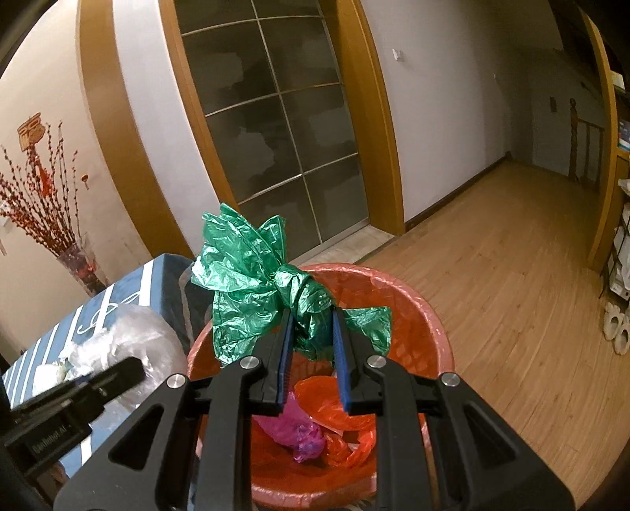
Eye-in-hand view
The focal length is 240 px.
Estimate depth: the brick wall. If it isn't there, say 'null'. null
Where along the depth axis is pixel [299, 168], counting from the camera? 136 centimeters.
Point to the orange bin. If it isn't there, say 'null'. [433, 334]
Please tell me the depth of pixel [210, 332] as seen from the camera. 27 centimeters.
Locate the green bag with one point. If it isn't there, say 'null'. [272, 299]
